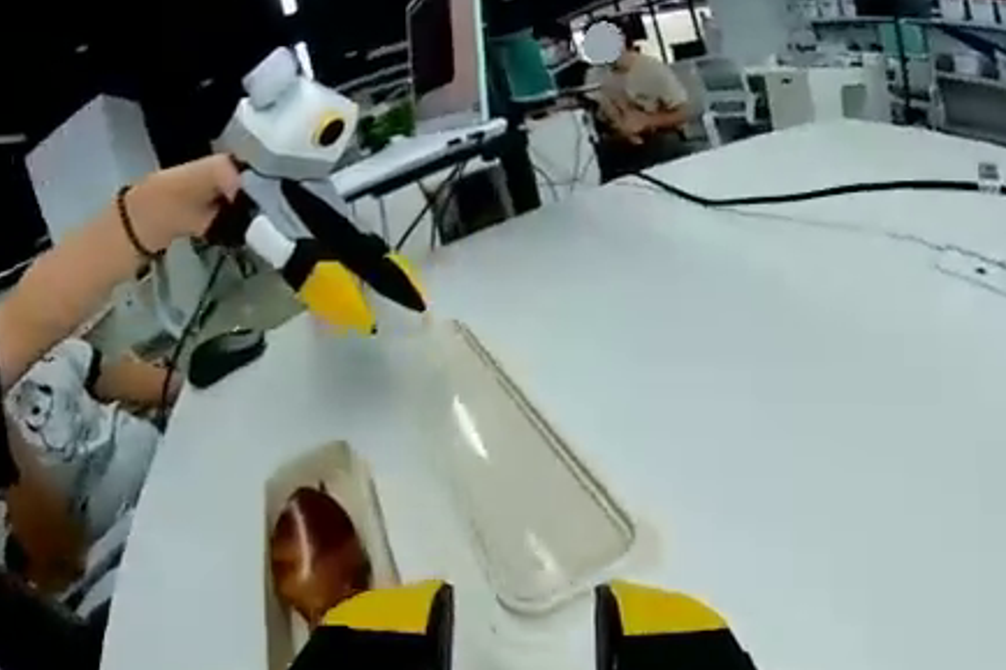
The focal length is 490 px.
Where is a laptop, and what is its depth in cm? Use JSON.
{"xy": [448, 31], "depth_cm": 51.4}
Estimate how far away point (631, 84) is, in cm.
194.1
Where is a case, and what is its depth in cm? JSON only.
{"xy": [279, 620], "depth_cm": 15.2}
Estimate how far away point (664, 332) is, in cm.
27.5
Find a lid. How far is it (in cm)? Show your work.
Location: (522, 478)
Edge pixels: (455, 505), (550, 426)
Size in pixels = √((550 − 455)² + (505 − 426)²) = 124 px
Actual size ≈ 5.8 cm
Distance from the camera = focal length × actual size ÷ size in pixels = 490 × 5.8 ÷ 124 = 22.9 cm
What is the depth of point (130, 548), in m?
0.232
